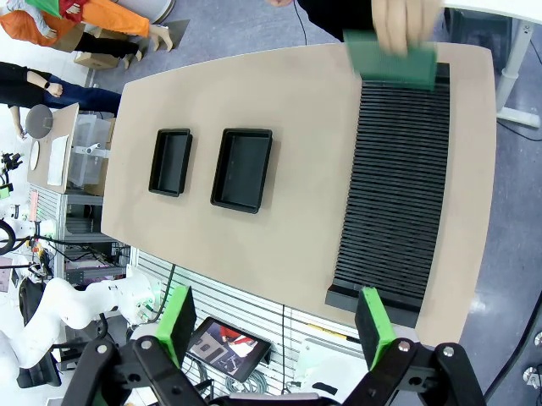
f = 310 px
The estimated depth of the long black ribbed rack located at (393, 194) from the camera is 52.2 cm.
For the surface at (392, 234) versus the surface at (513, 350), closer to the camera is the surface at (392, 234).
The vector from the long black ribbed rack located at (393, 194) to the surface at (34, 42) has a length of 281.0 cm.
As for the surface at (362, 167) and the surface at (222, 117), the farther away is the surface at (222, 117).
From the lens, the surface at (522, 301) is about 101.0 cm away.
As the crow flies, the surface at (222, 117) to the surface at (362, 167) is 40.0 cm.
